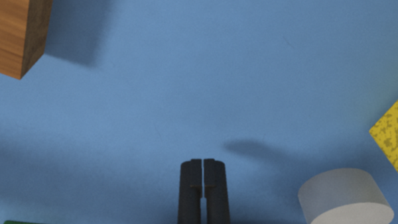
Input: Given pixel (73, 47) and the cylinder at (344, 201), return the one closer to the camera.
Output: pixel (73, 47)
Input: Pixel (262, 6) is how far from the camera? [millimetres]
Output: 111 mm
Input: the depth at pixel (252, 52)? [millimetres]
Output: 125 mm
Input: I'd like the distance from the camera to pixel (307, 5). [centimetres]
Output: 11 cm
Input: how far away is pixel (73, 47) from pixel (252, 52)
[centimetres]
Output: 9 cm
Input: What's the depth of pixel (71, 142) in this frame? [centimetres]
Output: 16 cm
